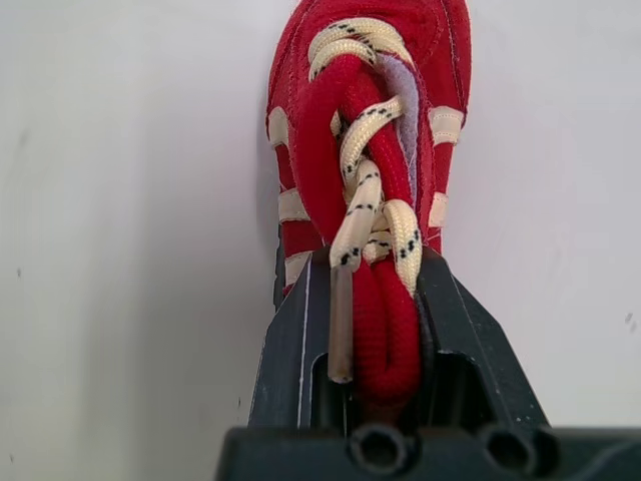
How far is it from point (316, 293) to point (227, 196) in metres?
0.084

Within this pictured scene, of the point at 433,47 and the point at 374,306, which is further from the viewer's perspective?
the point at 433,47

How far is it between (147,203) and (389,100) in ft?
0.325

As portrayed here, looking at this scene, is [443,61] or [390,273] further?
[443,61]

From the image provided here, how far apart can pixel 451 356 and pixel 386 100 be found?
0.051 metres

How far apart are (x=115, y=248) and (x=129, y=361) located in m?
0.039

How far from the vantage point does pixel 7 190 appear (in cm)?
14.0

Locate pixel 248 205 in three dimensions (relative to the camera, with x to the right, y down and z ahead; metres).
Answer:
(-0.026, -0.012, 0.141)

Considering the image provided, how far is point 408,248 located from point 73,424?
117 millimetres

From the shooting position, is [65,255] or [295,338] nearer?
[295,338]

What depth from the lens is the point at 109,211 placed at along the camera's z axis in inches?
5.46

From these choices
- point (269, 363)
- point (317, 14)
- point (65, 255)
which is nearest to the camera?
point (269, 363)

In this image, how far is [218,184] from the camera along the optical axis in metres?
0.143

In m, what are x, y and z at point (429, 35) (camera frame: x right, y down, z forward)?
(0.027, -0.051, 0.097)

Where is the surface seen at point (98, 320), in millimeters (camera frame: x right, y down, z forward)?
(-74, 27, 128)

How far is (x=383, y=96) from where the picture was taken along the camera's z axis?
81 mm

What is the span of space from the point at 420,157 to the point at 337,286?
32 mm

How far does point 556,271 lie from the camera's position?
14.0 centimetres

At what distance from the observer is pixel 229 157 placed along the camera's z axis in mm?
147

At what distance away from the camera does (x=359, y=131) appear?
0.075m

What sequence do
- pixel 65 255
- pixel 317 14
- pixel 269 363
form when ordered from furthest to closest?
pixel 65 255
pixel 317 14
pixel 269 363

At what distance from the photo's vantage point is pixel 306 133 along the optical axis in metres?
0.078

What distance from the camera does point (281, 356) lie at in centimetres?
6.1
